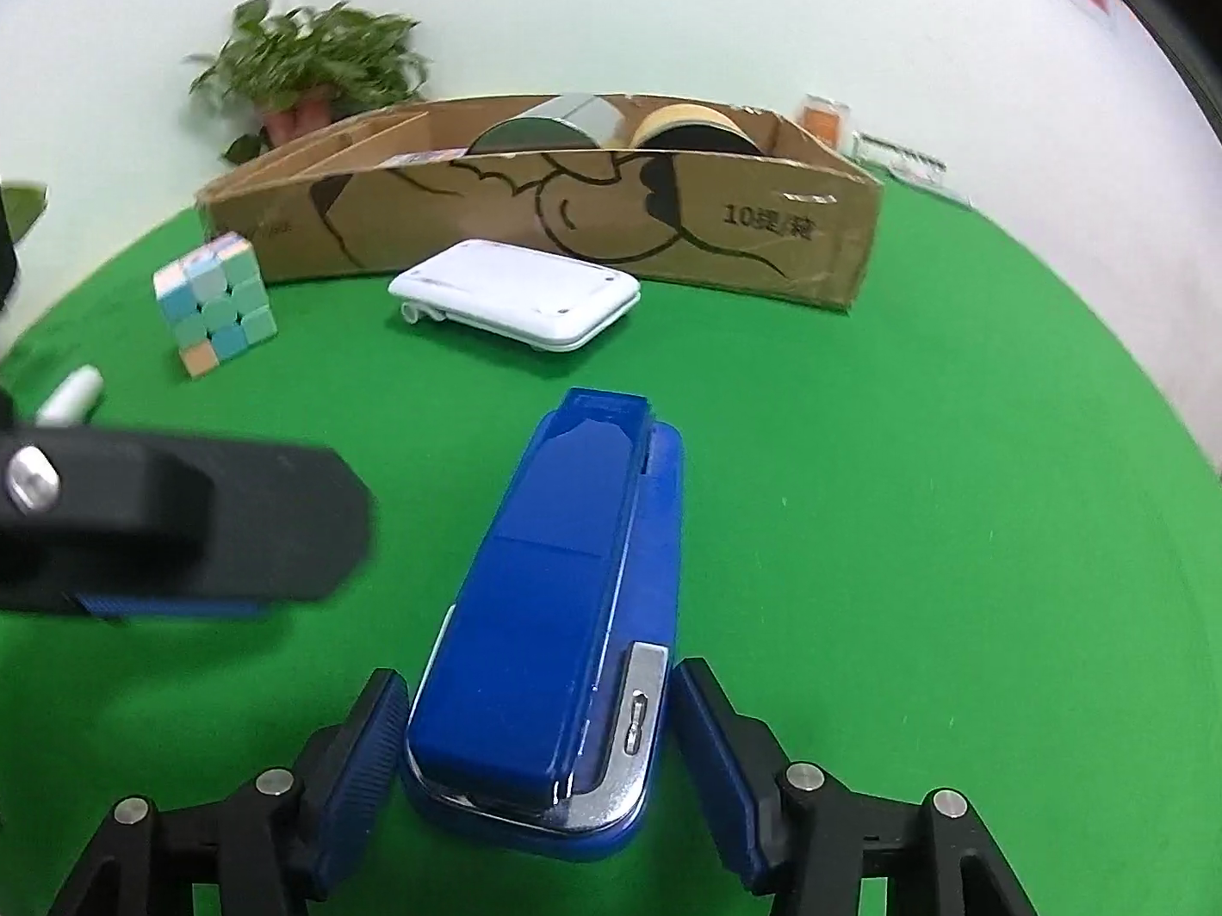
Question: Give me the range from the camera to the blue stapler.
Answer: 3.9 inches

Question: The blue stapler less wide than 5 inches? Return a boolean.
Answer: True

Question: From where this photo was taken, how far away is the pastel cube seen at (227, 340)?
Answer: 9.5 inches

Question: Q: distance between the pastel cube seen at (227, 340) and the blue stapler seen at (534, 725)?
Answer: 10.3 inches

